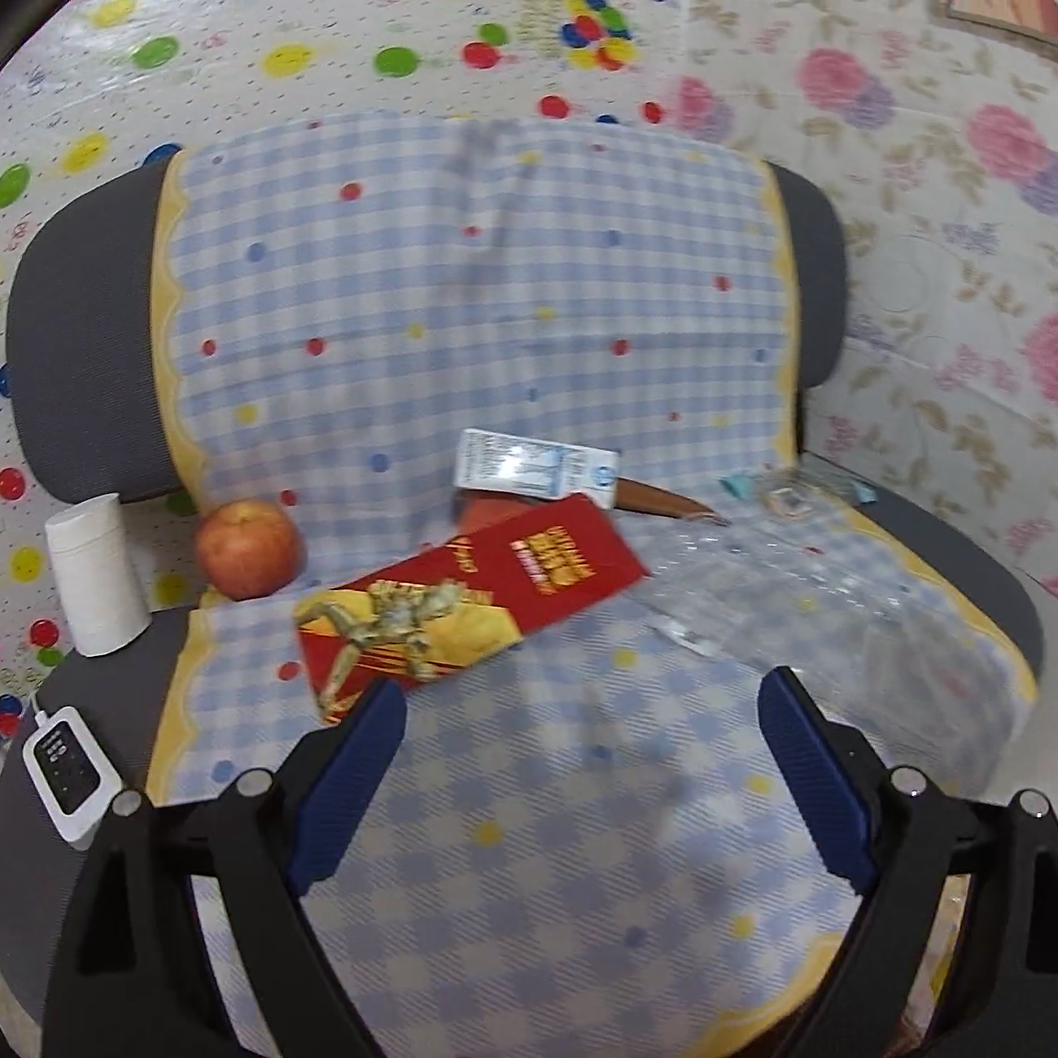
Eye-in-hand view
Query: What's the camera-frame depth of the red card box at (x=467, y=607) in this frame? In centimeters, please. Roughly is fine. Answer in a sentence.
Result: From where the picture was taken, the red card box at (x=467, y=607) is about 28 cm away.
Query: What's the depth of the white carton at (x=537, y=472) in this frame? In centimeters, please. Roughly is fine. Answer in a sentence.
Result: From where the picture was taken, the white carton at (x=537, y=472) is about 33 cm away.
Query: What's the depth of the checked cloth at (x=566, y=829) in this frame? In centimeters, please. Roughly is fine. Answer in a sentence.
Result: From where the picture was taken, the checked cloth at (x=566, y=829) is about 18 cm away.
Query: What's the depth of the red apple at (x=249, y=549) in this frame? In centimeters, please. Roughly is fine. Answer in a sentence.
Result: From where the picture was taken, the red apple at (x=249, y=549) is about 29 cm away.
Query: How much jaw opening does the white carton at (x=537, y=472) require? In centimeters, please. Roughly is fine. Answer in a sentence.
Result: Measured across, the white carton at (x=537, y=472) comes to 4 cm.
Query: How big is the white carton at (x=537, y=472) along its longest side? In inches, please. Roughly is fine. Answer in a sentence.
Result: Physically, the white carton at (x=537, y=472) is about 4 in in length.
